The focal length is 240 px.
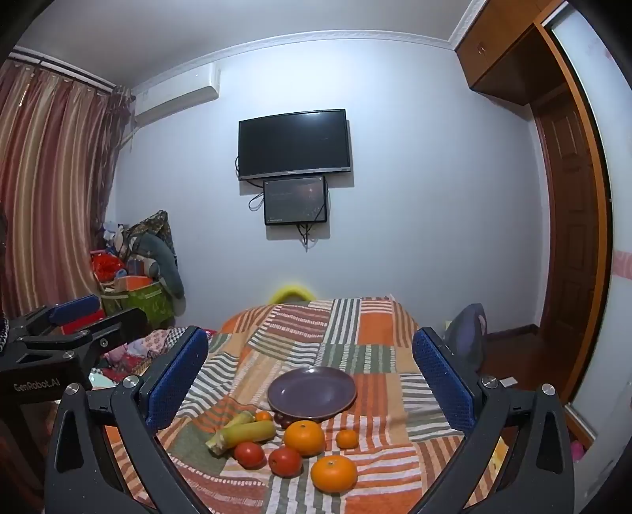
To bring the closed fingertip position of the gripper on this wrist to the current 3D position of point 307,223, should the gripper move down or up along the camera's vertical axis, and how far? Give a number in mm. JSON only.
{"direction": "up", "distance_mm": 274}

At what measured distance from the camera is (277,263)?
1605mm

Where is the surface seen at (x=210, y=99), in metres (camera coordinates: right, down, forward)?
(-0.773, -1.270, 1.491)

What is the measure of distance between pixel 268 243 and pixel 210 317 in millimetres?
735

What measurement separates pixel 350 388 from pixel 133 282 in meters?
1.533

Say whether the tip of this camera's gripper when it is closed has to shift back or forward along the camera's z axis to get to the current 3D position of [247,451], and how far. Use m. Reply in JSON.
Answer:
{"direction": "forward", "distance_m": 0.147}

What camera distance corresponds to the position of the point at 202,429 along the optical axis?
0.349 metres

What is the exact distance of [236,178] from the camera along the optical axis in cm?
155.6

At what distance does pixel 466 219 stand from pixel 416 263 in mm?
491

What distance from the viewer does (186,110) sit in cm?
152.3

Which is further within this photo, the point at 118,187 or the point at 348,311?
the point at 118,187

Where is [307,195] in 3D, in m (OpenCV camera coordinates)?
(-0.010, -0.403, 1.444)

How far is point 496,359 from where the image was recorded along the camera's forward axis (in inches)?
49.88

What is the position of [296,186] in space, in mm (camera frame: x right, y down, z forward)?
(-80, -459, 1444)

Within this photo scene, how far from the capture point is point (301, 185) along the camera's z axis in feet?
4.724

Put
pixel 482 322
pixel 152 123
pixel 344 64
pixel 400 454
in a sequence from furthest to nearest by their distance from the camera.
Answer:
pixel 152 123 > pixel 344 64 > pixel 482 322 > pixel 400 454

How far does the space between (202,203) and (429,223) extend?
5.159 ft

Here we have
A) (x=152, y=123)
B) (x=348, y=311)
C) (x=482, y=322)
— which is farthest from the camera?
(x=152, y=123)

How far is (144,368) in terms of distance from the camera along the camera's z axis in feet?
2.517

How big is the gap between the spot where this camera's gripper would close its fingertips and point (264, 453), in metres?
0.313

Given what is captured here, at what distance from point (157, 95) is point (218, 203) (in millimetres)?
1190

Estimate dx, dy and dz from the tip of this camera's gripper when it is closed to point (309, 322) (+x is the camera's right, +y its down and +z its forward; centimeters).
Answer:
(-0.3, 16.3, 67.2)

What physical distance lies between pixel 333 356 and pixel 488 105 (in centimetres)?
212.0

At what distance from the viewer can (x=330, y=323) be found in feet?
2.612

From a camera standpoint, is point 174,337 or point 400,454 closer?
point 400,454

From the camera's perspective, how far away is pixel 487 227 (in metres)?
1.404

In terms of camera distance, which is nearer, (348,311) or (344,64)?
(348,311)
